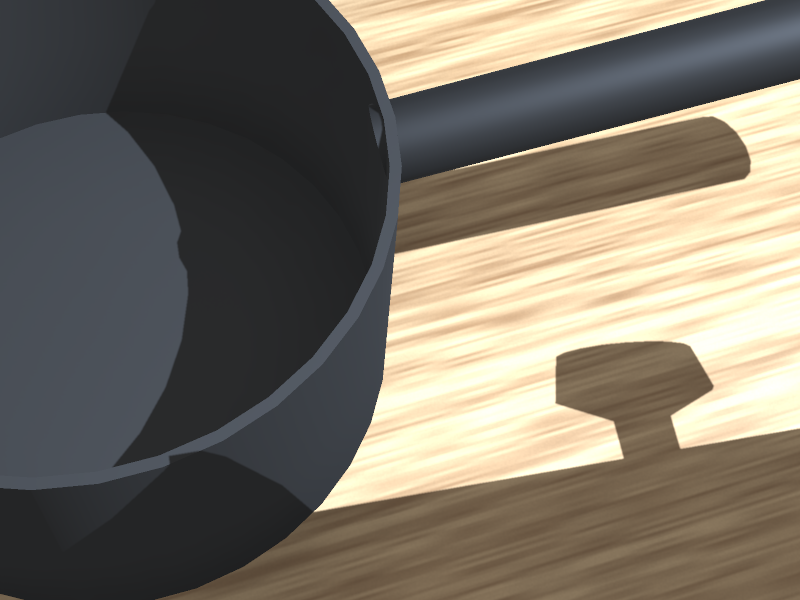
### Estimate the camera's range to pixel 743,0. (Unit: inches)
22.0

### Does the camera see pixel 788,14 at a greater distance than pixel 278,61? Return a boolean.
false

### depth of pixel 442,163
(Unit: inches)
16.6

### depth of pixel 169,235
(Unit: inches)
19.9

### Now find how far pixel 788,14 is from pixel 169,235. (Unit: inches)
7.8

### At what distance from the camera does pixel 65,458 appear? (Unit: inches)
18.5

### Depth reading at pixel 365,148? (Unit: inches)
17.9

